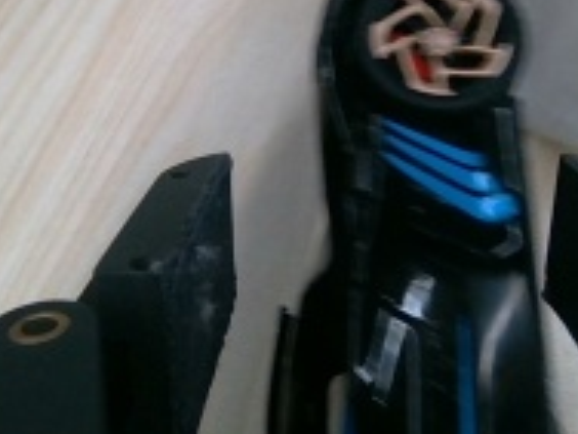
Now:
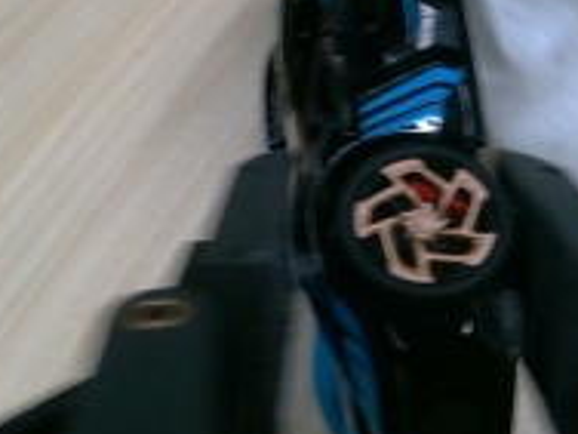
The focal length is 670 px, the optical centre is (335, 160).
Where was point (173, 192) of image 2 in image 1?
[93, 174]
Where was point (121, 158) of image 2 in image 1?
[34, 136]
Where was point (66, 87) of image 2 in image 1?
out of view
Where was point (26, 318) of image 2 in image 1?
out of view
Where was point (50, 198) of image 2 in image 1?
out of view
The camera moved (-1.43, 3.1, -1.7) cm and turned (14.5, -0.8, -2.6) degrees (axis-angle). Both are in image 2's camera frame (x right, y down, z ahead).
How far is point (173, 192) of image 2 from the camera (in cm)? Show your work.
Match in image 1: (93, 174)
Lens distortion: small
Without the rotation = (93, 174) rotated by (-14.5, 0.8, 2.6) degrees = (91, 336)
Parallax in y = 336 - 192 = 144 px
Pixels from centre = 336 - 160 = 176 px
Depth = (focal length × move down - pixels from centre × move ahead) / parallax = (670 × 3.1 - 176 × (-1.7)) / 144 = (2077 - (-299.2)) / 144 = 2376.2 / 144 = 16.5 cm
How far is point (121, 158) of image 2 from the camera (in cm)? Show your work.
Match in image 1: (34, 136)
Lens distortion: small
Without the rotation = (34, 136) rotated by (-14.5, 0.8, 2.6) degrees = (37, 294)
Parallax in y = 294 - 158 = 136 px
Pixels from centre = 294 - 160 = 134 px
Depth = (focal length × move down - pixels from centre × move ahead) / parallax = (670 × 3.1 - 134 × (-1.7)) / 136 = (2077 - (-227.8)) / 136 = 2304.8 / 136 = 16.9 cm
